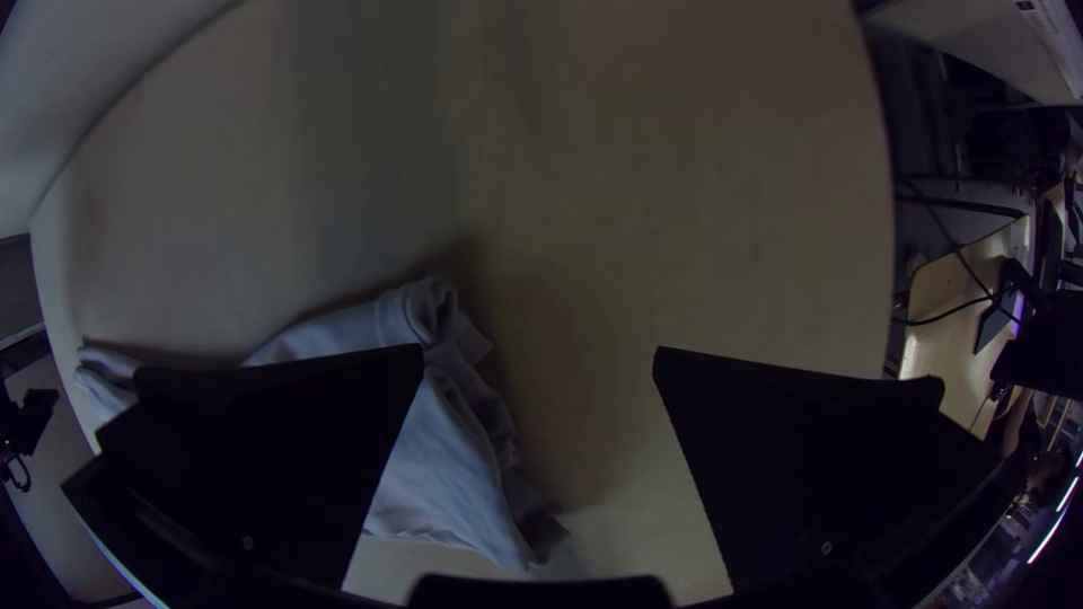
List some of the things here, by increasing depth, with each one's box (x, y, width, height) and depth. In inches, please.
light gray cloth: [74, 277, 493, 295], 7.0 in
wooden table: [32, 0, 860, 603], 7.8 in

